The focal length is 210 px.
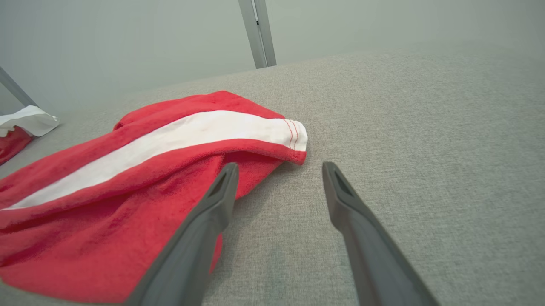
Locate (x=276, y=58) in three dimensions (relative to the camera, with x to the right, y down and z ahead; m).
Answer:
(0.014, -0.290, 0.644)

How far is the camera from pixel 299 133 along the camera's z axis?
0.582ft

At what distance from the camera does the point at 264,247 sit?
144 millimetres

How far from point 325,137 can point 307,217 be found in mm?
84

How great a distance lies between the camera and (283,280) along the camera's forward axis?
12.9 centimetres

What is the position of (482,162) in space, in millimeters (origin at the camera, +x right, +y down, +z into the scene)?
(163, 9, 156)

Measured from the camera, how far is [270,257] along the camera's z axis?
13.9 cm

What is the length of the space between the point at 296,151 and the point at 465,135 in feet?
0.490

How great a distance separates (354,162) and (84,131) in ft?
1.302

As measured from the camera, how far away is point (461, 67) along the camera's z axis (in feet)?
0.850

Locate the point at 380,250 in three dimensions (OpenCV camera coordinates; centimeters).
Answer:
(3.3, 3.0, 6.3)

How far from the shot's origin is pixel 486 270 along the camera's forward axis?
0.369 ft

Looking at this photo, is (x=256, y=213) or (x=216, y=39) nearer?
(x=256, y=213)

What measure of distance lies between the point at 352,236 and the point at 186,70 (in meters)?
0.732

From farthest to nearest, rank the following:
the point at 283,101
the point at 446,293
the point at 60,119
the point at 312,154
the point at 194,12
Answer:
the point at 194,12
the point at 60,119
the point at 283,101
the point at 312,154
the point at 446,293

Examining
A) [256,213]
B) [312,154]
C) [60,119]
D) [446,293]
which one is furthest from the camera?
[60,119]

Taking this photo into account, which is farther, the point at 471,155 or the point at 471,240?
the point at 471,155

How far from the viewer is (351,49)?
605 millimetres

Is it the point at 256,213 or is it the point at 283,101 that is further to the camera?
the point at 283,101

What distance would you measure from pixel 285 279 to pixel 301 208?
0.158 feet

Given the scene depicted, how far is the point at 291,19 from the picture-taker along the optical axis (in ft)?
1.855

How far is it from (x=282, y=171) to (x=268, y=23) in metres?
0.543

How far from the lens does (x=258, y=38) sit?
1.975 feet
